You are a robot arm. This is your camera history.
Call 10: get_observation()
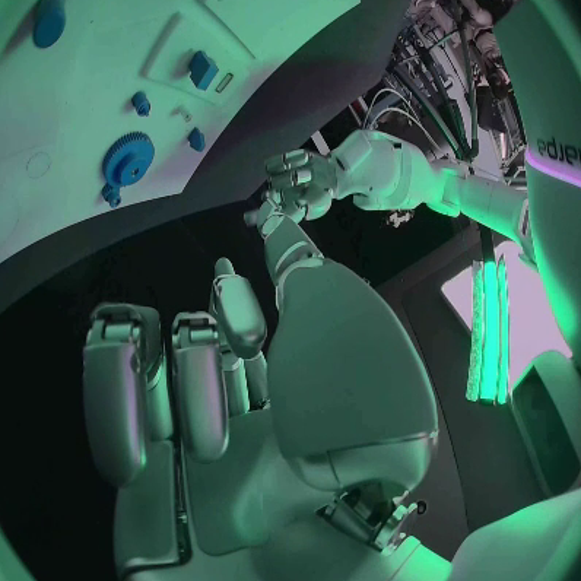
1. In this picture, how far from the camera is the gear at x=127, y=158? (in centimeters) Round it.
14
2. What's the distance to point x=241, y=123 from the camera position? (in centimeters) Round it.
28
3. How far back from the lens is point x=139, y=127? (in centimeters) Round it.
14
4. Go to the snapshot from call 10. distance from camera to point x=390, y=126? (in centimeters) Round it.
115
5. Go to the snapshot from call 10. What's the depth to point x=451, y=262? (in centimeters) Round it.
227
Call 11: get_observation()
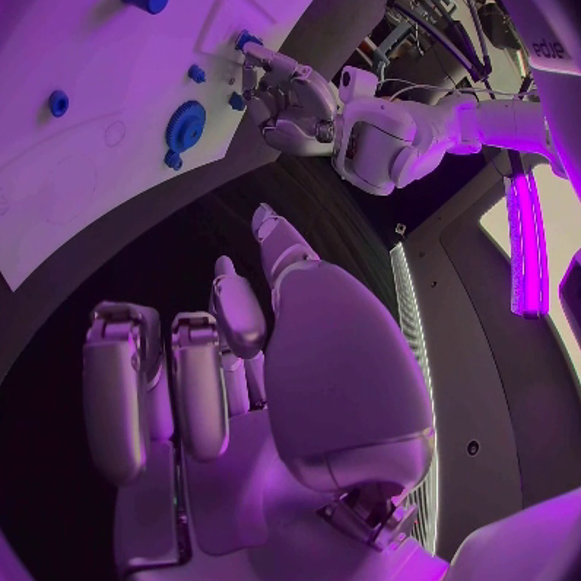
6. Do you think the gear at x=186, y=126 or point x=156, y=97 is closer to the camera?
point x=156, y=97
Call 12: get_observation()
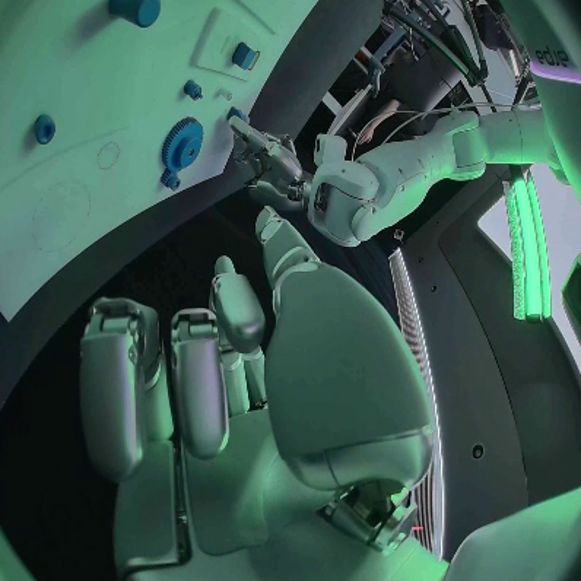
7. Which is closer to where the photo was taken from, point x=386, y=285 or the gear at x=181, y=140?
gear at x=181, y=140
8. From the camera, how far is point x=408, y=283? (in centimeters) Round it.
232
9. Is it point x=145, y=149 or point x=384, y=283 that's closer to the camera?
point x=145, y=149
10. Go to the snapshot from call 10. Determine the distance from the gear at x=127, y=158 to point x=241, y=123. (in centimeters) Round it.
20
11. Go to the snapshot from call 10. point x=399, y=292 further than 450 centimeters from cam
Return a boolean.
false
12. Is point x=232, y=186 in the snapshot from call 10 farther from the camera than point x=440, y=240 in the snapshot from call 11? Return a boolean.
false
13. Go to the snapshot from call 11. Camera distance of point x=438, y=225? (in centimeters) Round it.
234
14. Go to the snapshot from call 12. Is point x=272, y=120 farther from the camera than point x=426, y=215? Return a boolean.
false
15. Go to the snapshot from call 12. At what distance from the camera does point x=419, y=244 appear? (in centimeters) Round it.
254
